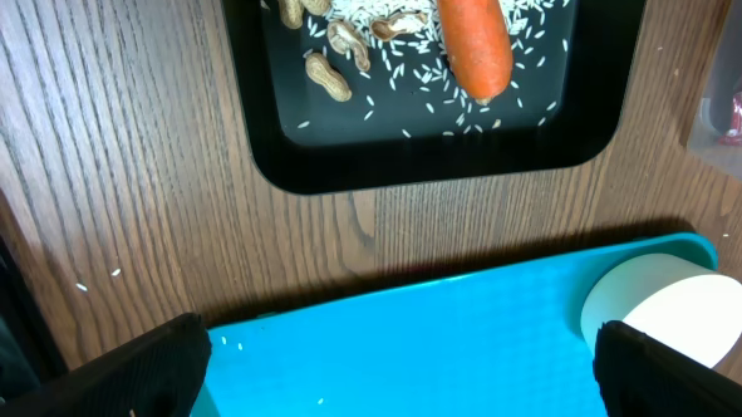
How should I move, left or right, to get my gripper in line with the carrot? Right.
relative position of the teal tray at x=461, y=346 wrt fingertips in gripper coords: Right by 0.05 metres / down by 0.18 metres / forward by 0.17 metres.
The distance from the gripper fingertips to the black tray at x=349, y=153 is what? ~0.15 metres.
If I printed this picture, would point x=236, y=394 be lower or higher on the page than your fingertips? Lower.
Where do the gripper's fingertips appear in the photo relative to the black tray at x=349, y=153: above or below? Below.
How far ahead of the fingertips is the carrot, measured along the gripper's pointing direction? ~0.13 metres.
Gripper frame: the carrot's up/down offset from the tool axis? Up by 0.06 metres.
